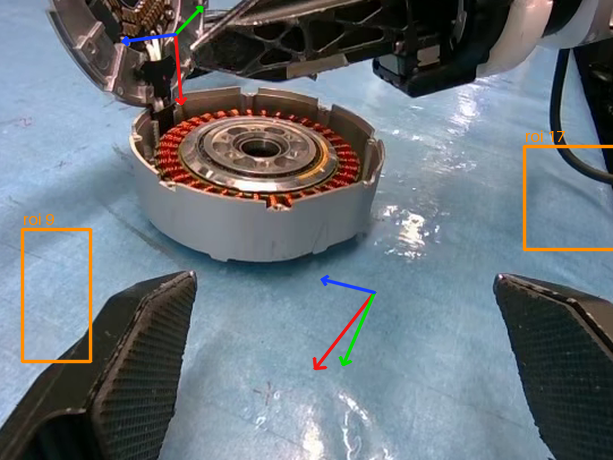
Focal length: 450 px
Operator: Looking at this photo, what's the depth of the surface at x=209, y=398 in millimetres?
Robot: Seen from the camera, the surface at x=209, y=398 lies at a depth of 114 mm.
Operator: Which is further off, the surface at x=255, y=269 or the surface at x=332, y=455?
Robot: Comparing the surface at x=332, y=455 and the surface at x=255, y=269, the more distant object is the surface at x=255, y=269.
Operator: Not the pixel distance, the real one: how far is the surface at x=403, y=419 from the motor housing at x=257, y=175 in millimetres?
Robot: The surface at x=403, y=419 and the motor housing at x=257, y=175 sit about 89 mm from each other.
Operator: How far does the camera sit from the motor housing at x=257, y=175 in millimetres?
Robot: Relative to the camera, the motor housing at x=257, y=175 sits at a depth of 154 mm.
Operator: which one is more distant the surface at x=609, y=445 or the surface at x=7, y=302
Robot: Checking the surface at x=609, y=445 against the surface at x=7, y=302, the farther from the camera turns out to be the surface at x=7, y=302.
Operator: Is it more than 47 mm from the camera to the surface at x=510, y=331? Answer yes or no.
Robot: yes
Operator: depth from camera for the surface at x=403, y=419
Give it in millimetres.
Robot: From the lens, the surface at x=403, y=419 is about 117 mm away.
